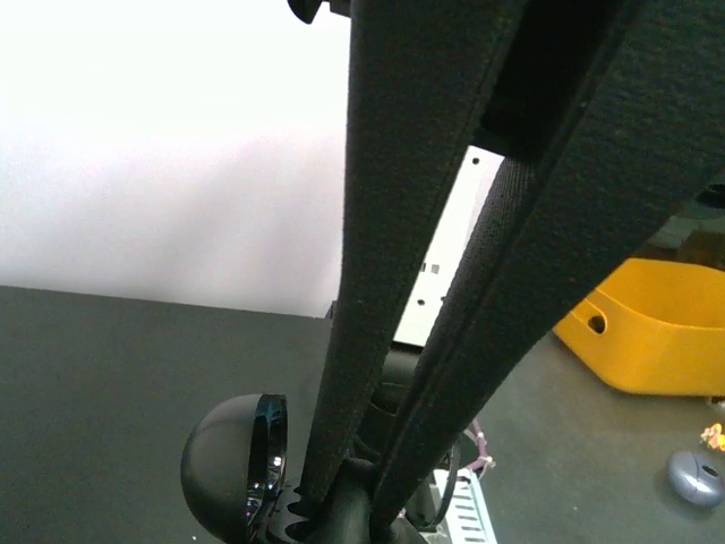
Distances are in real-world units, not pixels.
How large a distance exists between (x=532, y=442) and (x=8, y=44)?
2.557 ft

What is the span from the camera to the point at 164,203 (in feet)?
2.219

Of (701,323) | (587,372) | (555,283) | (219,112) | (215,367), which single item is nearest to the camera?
(555,283)

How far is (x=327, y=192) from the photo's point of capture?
0.695 metres

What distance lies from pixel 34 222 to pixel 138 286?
167mm

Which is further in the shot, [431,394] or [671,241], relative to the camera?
[671,241]

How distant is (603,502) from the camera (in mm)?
484

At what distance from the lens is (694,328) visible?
0.603 meters

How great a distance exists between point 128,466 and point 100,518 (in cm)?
5.5

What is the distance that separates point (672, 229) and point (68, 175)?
3080 millimetres

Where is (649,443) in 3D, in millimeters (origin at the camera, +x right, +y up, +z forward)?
(326, -196, 580)

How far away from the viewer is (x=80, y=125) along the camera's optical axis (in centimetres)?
62.3

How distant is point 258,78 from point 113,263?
341 mm

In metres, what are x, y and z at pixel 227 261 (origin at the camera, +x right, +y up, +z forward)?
(-0.202, 0.016, 0.720)

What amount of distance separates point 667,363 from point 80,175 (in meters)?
0.800

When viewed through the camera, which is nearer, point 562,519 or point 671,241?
point 562,519

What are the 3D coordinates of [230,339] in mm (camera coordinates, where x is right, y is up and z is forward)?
(-174, -88, 637)

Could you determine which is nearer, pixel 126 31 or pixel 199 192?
pixel 126 31

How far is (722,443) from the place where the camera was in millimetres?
580

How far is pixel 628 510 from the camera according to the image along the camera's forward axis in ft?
1.574

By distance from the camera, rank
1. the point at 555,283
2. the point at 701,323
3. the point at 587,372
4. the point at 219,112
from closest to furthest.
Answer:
the point at 555,283
the point at 219,112
the point at 587,372
the point at 701,323

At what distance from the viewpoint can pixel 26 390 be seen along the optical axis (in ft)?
1.604

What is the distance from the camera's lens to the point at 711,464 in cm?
56.4
